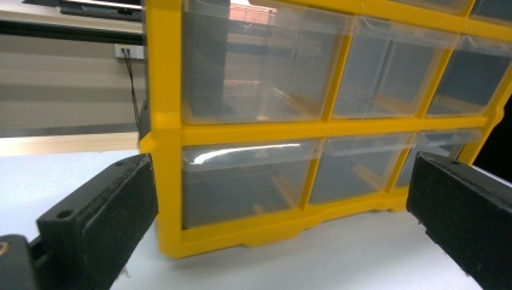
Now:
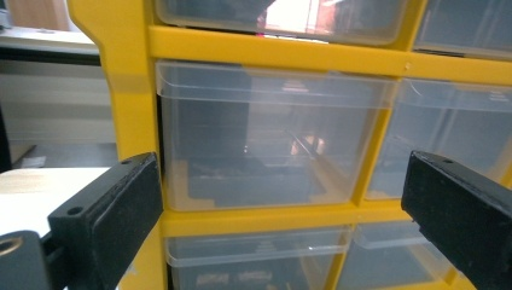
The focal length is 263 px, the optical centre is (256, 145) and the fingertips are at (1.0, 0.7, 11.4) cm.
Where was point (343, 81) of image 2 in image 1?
[318, 13]
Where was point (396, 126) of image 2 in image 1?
[354, 58]
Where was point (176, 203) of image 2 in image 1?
[191, 117]
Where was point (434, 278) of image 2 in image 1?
[377, 190]
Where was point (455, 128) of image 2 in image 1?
[394, 60]
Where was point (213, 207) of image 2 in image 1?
[218, 121]
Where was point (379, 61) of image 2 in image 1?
out of view
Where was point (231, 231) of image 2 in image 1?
[233, 140]
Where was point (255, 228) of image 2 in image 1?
[252, 138]
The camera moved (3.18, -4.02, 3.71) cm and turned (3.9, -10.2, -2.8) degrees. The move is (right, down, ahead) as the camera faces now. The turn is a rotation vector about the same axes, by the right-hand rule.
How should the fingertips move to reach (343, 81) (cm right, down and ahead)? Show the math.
In image 1: (318, 13)
Lens distortion: small
Without the rotation = (318, 13) rotated by (-3.9, 10.2, 2.8) degrees = (374, 32)
Parallax in y = 32 - 81 = -49 px
Pixels from centre = 32 - 145 = -113 px
Depth = (focal length * move down - pixels from centre * move ahead) / parallax = (263 * (-4.02) - (-113) * 3.71) / (-49) = (-1057.26 - (-419.23)) / (-49) = -638.03 / (-49) = 13.0 cm
Right of the camera = (x - centre x) * depth / focal length = (343 - 256) * 13.0 / 263 = 4.3 cm
Down from the camera = (y - centre y) * depth / focal length = (81 - 145) * 13.0 / 263 = -3.2 cm
From the fingertips = (right, down, depth) - fingertips = (4.3, -3.2, 13.0) - (1.0, 0.7, 11.4) = (3.3, -3.9, 1.6) cm
Between the fingers? no
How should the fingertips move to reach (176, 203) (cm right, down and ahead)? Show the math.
In image 1: (191, 117)
Lens distortion: small
Without the rotation = (191, 117) rotated by (-3.9, 10.2, 2.8) degrees = (240, 134)
Parallax in y = 134 - 203 = -69 px
Pixels from centre = 134 - 145 = -11 px
Depth = (focal length * move down - pixels from centre * move ahead) / parallax = (263 * (-4.02) - (-11) * 3.71) / (-69) = (-1057.26 - (-40.81)) / (-69) = -1016.45 / (-69) = 14.7 cm
Right of the camera = (x - centre x) * depth / focal length = (176 - 256) * 14.7 / 263 = -4.5 cm
Down from the camera = (y - centre y) * depth / focal length = (203 - 145) * 14.7 / 263 = 3.2 cm
From the fingertips = (right, down, depth) - fingertips = (-4.5, 3.2, 14.7) - (1.0, 0.7, 11.4) = (-5.5, 2.5, 3.3) cm
Between the fingers? no
